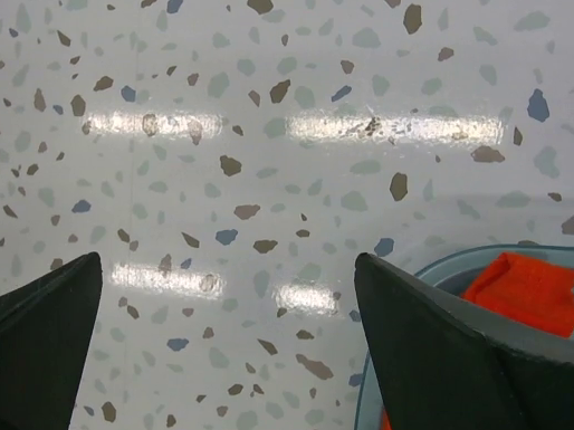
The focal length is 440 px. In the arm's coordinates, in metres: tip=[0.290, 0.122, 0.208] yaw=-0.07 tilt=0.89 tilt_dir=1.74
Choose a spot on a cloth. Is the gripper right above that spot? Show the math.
Cloth: at (528, 289)
Spot straight below the gripper: (301, 231)
Offset right in the image ~ 0.129 m
Offset up in the image ~ -0.023 m
Image right, in the arm's axes = (cos(yaw), sin(yaw)) = (cos(-0.07), sin(-0.07)) = (0.998, -0.070)
Image up, in the arm's axes = (-sin(yaw), cos(yaw)) = (0.070, 0.998)
Move = offset right * image right + offset up * image up = 0.129 * (0.998, -0.070) + (-0.023) * (0.070, 0.998) = (0.127, -0.032) m
Goal = tip + move = (0.290, 0.122) + (0.127, -0.032) = (0.417, 0.090) m
Length of the move = sqrt(0.127**2 + (-0.032)**2) = 0.131 m
Lined up (within 0.02 m)? 0.131 >= 0.02, so no
